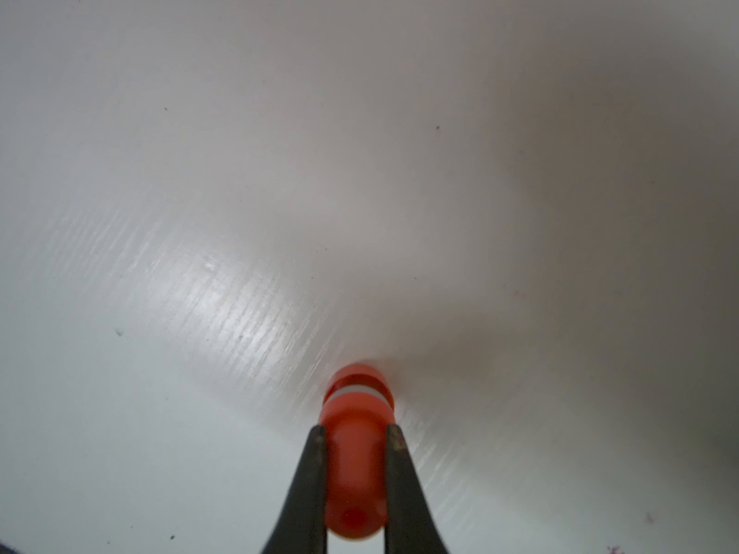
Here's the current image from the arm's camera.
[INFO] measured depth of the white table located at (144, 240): 10.4 centimetres
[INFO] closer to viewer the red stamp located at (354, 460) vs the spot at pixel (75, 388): The red stamp located at (354, 460)
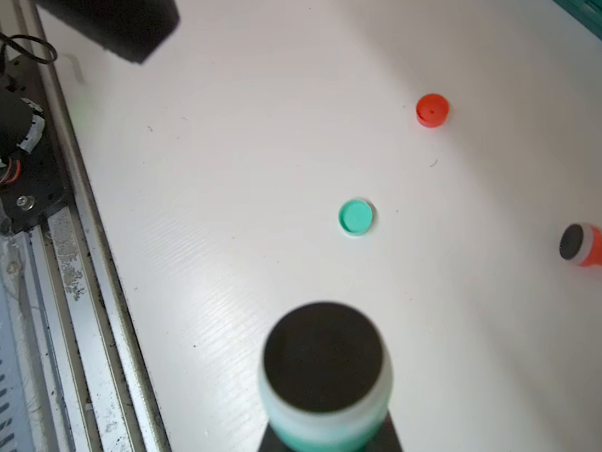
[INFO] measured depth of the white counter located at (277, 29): 36.1 centimetres
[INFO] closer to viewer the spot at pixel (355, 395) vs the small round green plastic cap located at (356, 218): The spot at pixel (355, 395)
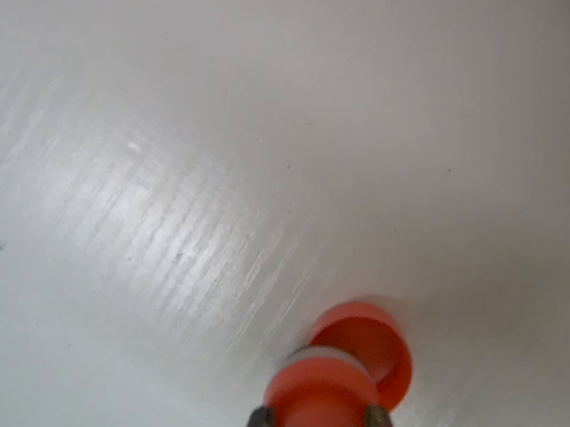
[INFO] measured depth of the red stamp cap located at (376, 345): 11.6 centimetres
